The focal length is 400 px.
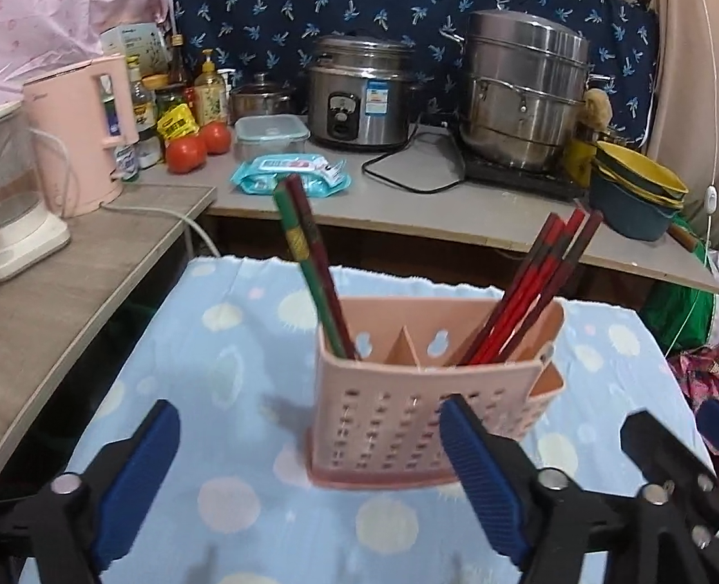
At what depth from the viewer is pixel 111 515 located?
59 mm

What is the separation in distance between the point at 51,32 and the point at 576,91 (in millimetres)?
1059

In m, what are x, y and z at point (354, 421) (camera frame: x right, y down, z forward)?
(-0.002, 0.081, 0.238)

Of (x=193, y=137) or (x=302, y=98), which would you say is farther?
(x=302, y=98)

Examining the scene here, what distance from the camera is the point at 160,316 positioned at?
0.411 metres

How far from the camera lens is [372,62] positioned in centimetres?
73.5

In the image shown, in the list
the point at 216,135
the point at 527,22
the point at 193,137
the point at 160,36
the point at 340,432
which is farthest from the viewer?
the point at 160,36

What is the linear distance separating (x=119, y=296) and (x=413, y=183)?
55.4 centimetres

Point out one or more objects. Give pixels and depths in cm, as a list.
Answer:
- wooden counter (36, 325): 31.9 cm
- pink caddy (426, 409): 23.2 cm
- red chopsticks (532, 293): 24.9 cm
- blue dotted cloth (242, 519): 25.2 cm
- green-and-dark chopsticks (308, 269): 21.1 cm

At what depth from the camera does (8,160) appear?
16.50 inches

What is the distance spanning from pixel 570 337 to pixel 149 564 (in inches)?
20.19

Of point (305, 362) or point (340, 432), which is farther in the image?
point (305, 362)

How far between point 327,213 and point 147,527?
0.497m

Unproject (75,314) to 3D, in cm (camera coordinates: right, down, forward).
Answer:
(-29.9, 2.4, 34.2)

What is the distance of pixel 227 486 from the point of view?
0.271 metres

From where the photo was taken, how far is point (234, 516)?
0.829 ft

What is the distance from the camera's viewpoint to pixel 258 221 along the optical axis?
676 mm

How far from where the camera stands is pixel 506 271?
0.749m
